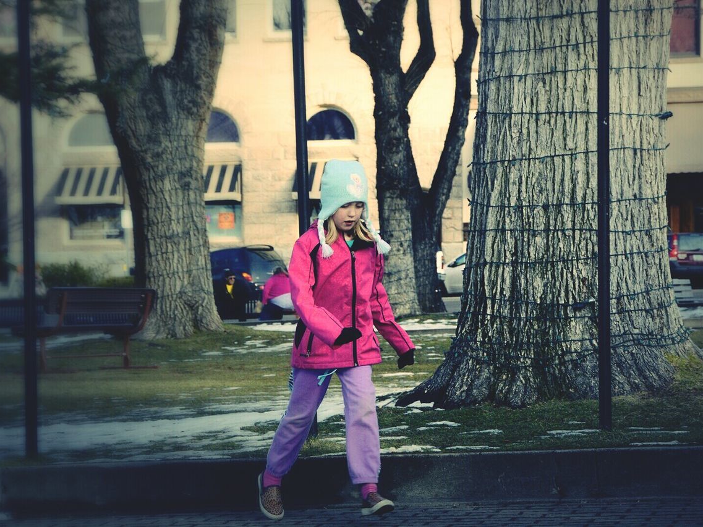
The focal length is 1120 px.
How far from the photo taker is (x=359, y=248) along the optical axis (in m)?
5.12

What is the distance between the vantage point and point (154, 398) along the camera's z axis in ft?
29.6

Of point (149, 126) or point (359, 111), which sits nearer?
point (149, 126)

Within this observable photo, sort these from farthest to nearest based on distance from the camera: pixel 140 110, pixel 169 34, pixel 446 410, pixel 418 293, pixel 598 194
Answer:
pixel 169 34 > pixel 418 293 > pixel 140 110 > pixel 446 410 > pixel 598 194

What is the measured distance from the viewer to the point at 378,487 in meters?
5.50

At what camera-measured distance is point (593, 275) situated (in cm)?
701

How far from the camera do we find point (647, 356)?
719 centimetres

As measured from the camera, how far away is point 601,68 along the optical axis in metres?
5.93

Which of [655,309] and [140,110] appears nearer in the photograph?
[655,309]

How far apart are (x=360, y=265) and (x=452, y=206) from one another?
2744cm

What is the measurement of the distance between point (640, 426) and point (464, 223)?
26933 millimetres

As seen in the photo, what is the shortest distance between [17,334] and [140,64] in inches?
152

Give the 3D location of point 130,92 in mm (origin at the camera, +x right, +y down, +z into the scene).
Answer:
(-2727, -2103, 13748)

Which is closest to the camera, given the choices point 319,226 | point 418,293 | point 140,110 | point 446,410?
point 319,226

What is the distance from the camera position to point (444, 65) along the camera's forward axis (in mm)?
32703

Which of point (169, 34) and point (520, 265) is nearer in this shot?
point (520, 265)

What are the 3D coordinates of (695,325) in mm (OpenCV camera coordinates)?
(4038, 734, 13214)

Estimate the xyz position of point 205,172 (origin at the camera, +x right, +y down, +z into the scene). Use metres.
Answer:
(-4.32, -2.71, 33.06)

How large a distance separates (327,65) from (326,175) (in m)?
28.1

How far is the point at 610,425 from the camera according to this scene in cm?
603

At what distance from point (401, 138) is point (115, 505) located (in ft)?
39.6

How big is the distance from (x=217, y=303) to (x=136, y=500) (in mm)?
16670

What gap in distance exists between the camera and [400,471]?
5462 millimetres
